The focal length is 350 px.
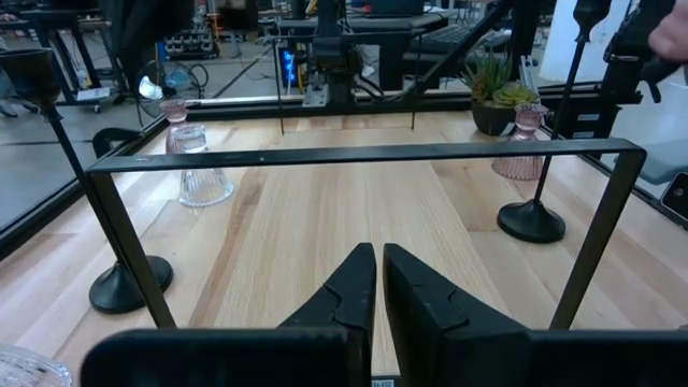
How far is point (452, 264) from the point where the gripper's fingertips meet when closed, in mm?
196

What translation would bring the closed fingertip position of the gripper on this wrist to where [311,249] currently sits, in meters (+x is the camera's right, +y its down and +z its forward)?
(-0.042, 0.028, 0.197)

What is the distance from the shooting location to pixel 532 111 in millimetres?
457

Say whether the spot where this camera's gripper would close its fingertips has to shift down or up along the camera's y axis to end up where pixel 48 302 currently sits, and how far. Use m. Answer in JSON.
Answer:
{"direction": "down", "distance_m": 0.066}

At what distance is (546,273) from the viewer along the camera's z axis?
27.5 centimetres

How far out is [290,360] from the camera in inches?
1.40

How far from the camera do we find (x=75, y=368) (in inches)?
9.23

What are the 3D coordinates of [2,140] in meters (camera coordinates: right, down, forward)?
(-2.378, -0.383, 2.375)

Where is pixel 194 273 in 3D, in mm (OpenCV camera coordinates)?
(-129, 65, 290)

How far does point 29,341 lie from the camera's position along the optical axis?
0.247 meters

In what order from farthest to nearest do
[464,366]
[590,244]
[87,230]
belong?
1. [87,230]
2. [590,244]
3. [464,366]

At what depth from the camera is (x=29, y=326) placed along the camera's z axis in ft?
0.842

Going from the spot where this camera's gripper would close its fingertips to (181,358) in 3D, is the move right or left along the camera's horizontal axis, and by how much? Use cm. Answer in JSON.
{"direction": "left", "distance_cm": 2.7}

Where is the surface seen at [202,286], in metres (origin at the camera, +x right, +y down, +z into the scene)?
(-0.117, 0.073, 0.279)

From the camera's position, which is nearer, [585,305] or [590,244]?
[590,244]

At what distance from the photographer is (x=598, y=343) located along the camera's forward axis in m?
0.035

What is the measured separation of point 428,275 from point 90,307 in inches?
11.73

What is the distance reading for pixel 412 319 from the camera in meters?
0.074

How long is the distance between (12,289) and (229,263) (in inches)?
6.99

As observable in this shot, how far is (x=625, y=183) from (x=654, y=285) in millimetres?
195

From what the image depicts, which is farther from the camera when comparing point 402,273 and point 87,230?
point 87,230

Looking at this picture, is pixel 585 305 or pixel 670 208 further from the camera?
pixel 670 208

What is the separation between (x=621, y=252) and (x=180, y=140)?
473 mm

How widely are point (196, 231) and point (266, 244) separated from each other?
0.246 ft

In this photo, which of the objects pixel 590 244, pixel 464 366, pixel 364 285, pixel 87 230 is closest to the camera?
pixel 464 366

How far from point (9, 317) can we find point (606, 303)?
1.471 feet

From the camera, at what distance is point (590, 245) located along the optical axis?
0.505 ft
